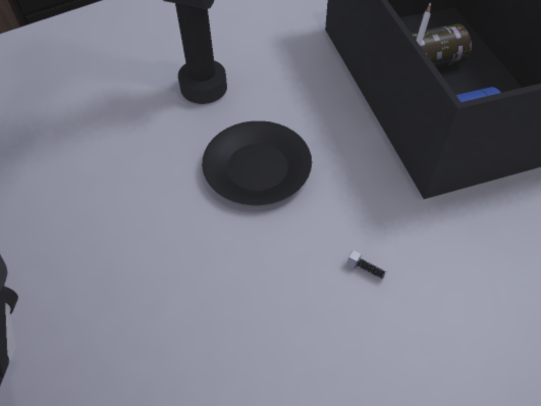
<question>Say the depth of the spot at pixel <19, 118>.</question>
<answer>78.9 cm.</answer>
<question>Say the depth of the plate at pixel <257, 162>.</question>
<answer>73.1 cm.</answer>
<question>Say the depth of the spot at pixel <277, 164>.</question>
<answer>72.8 cm.</answer>
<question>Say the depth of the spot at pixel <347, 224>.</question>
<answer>67.5 cm.</answer>
